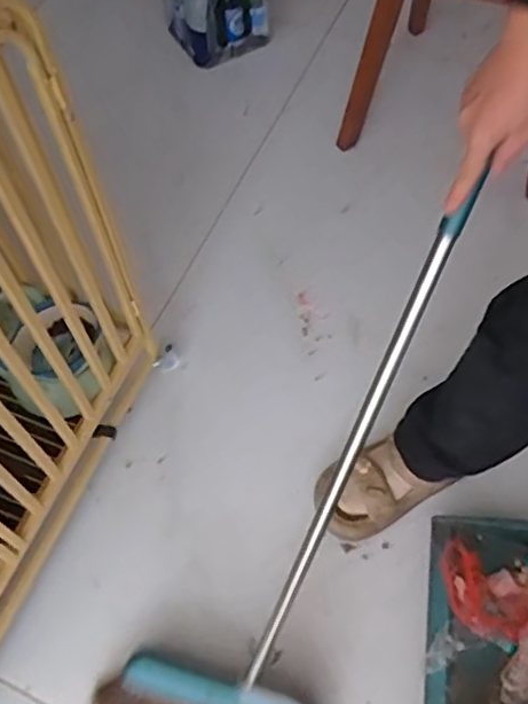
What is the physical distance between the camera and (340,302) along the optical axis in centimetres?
125.1

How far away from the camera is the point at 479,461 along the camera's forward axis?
96.0 cm

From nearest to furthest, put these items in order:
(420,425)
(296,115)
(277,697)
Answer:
(277,697)
(420,425)
(296,115)

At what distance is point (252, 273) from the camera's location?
1.304 metres

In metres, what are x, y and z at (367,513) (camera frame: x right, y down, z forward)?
(0.151, 0.234, 1.026)

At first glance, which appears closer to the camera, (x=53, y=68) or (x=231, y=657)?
(x=53, y=68)

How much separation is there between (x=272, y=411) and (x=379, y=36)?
0.692m

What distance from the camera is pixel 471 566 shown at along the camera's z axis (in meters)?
0.960

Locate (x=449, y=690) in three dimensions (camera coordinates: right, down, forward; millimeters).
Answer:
(240, 436, 925)

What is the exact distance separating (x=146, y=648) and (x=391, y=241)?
800mm

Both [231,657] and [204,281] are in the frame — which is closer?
[231,657]

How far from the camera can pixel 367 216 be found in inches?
52.58

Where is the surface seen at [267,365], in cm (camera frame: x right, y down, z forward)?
(0.6, 2.2, 122.3)

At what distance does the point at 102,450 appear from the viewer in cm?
109.7

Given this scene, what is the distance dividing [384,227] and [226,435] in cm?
50.5

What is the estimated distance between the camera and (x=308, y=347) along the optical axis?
1225mm

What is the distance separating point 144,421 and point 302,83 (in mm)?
852

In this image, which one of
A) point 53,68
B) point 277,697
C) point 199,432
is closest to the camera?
point 53,68

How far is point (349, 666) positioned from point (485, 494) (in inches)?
13.00

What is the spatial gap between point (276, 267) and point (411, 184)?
1.063ft

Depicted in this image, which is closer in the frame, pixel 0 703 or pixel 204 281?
pixel 0 703

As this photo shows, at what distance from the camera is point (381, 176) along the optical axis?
4.495 ft

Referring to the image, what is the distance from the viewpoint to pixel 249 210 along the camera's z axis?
136.9 centimetres
